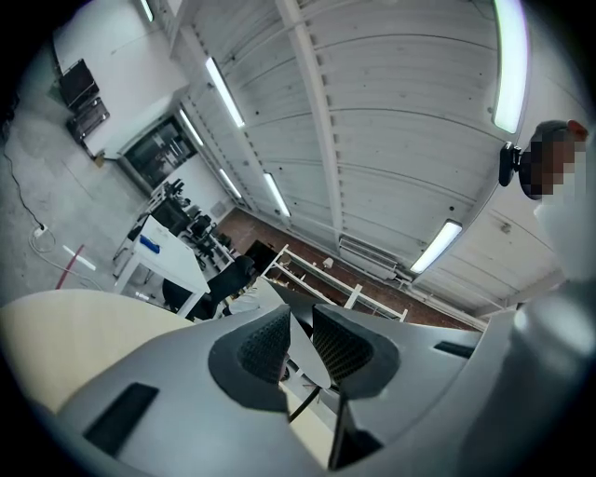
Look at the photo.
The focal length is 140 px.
### Identify whichever of the spot at pixel 238,225 and the spot at pixel 232,124 lies farther from the camera. Answer in JSON.
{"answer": "spot at pixel 238,225"}

### Estimate the distance between the camera and the spot at pixel 413,280. Report lengths in metres. Answer in JSON.
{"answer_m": 2.35}

### Which of the two, the spot at pixel 331,191 or the spot at pixel 379,289, is further from the camera? Answer in JSON.
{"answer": "spot at pixel 379,289"}

### distance from camera to the spot at pixel 413,278 (metres)? Answer in JSON.
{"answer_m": 2.40}

### distance camera the spot at pixel 338,220
Report lengths in metres. Answer in JSON.
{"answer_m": 2.76}

